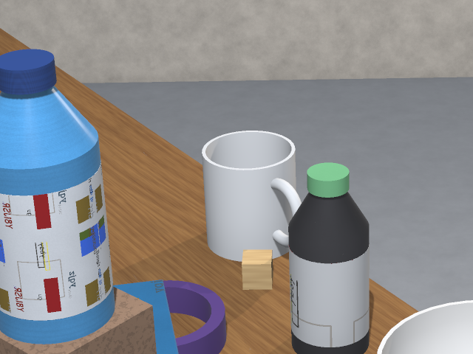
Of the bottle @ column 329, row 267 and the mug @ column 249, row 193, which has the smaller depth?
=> The bottle.
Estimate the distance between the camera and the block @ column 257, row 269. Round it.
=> Approx. 42 in.
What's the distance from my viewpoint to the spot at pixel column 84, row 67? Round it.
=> Approx. 157 in.
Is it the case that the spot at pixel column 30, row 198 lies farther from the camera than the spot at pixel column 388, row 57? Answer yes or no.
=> No.
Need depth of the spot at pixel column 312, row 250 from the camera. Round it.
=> Approx. 36 in.
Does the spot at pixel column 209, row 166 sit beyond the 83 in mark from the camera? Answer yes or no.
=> No.
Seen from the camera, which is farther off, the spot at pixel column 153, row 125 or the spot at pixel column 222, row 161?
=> The spot at pixel column 153, row 125.
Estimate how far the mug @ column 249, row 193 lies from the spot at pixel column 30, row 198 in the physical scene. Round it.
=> Approx. 17 in.
